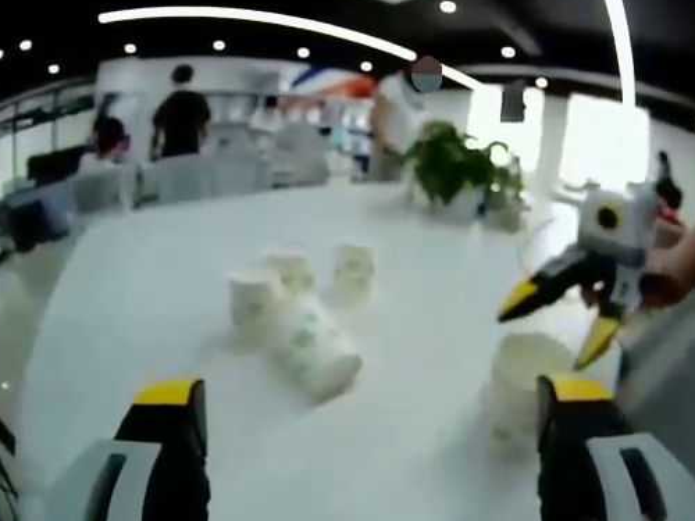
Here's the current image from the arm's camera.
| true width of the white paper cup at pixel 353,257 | 2.3 inches |
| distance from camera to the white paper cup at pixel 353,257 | 15.5 inches |
